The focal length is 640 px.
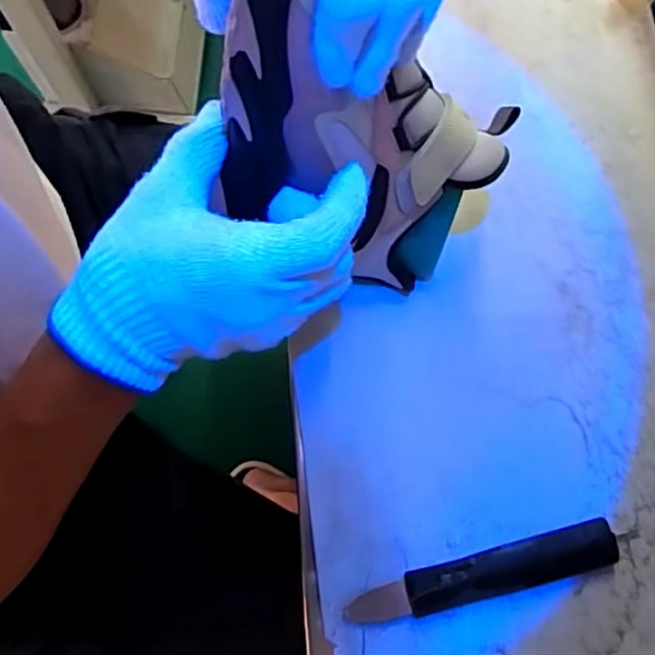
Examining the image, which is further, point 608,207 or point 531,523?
point 608,207

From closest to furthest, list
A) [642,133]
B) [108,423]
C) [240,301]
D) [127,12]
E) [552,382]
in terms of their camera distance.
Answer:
[240,301], [108,423], [552,382], [642,133], [127,12]

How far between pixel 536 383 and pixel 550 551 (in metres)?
0.108

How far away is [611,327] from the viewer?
0.419 m

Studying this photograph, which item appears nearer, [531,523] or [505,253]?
[531,523]

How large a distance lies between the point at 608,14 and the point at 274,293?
377 mm

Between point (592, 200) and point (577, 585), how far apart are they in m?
0.264

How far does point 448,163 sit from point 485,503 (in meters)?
0.207

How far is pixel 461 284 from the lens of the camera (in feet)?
1.419

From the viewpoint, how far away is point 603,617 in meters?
0.367

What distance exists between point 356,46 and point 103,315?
0.174 m

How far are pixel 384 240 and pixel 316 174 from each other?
65 mm

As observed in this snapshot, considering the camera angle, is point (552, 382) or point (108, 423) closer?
point (108, 423)

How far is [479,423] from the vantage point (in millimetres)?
405

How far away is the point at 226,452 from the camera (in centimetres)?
93.2

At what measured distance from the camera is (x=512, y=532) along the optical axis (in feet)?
1.250

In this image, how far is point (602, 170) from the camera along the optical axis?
17.85 inches

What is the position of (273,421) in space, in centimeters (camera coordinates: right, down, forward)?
(-7.5, 13.7, 92.9)

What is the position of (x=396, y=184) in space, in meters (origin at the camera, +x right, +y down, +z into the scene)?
(0.040, -0.079, 0.361)

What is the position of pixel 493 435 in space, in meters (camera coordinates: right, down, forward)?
(0.108, 0.070, 0.402)

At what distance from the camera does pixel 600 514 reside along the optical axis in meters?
0.382

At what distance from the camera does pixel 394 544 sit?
0.382m

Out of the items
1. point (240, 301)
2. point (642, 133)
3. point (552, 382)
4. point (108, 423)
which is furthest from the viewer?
point (642, 133)
